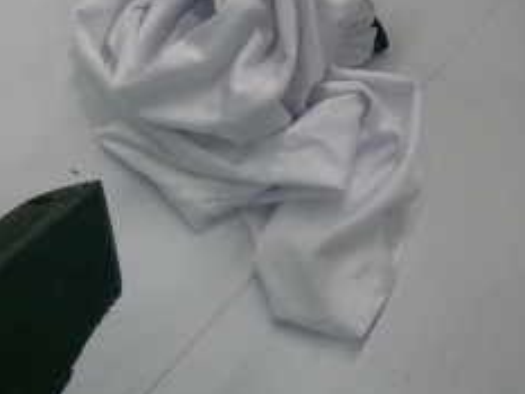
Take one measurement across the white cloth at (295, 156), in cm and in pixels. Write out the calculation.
Real span ≈ 12.6 cm
Endpoints: (116, 156), (413, 156)
Apparent span = 413 - 116 = 297 px
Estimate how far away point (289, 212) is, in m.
0.20
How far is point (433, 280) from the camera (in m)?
0.22
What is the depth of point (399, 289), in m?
0.22
